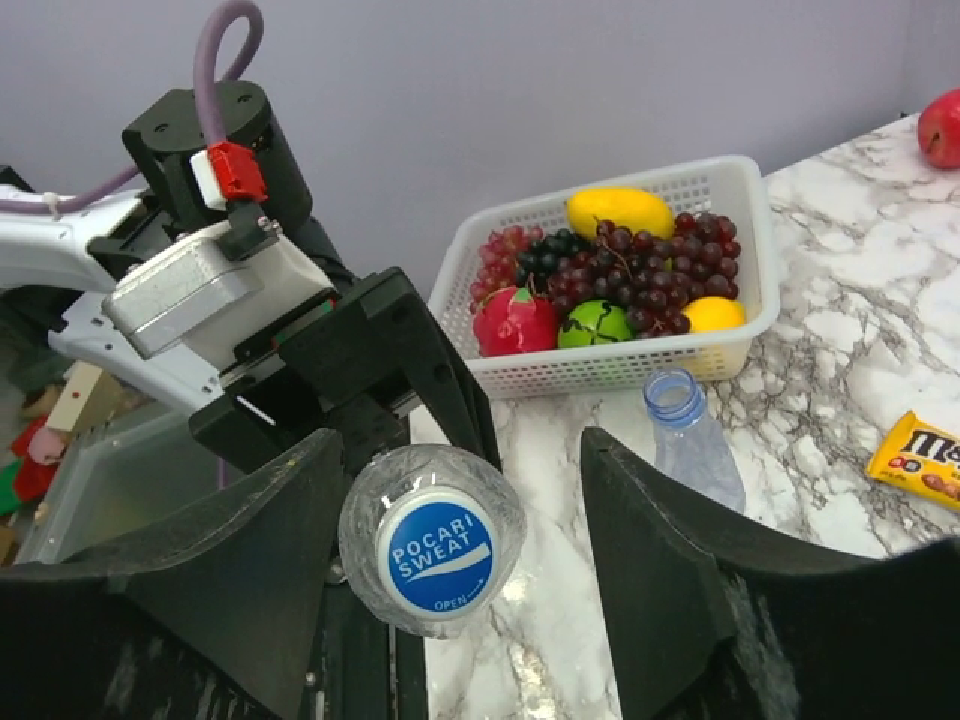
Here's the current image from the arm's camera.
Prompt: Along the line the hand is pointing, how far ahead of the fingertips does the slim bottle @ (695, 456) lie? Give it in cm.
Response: Around 10.4 cm to go.

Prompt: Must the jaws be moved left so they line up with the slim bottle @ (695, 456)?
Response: No.

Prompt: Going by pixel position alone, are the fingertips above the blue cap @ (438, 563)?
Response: Yes.

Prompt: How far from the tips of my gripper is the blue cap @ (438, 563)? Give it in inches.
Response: About 1.5 in straight-line.

